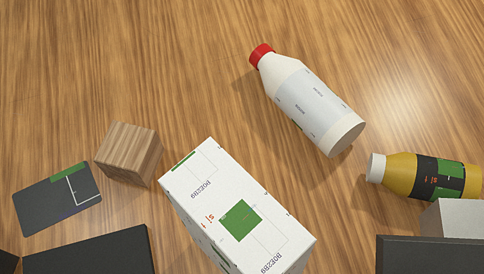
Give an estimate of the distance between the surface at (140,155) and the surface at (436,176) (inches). 11.3
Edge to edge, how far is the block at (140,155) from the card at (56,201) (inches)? 0.5
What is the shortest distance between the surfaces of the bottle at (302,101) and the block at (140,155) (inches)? 5.0
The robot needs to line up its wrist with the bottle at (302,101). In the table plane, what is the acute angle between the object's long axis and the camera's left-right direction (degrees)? 52
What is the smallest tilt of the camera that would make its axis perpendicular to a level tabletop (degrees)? 27
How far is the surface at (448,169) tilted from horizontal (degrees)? 9
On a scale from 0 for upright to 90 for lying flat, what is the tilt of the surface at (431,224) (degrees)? 0
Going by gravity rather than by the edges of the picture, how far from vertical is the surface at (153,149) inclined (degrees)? 0
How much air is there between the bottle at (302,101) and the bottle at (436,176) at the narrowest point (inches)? 1.0
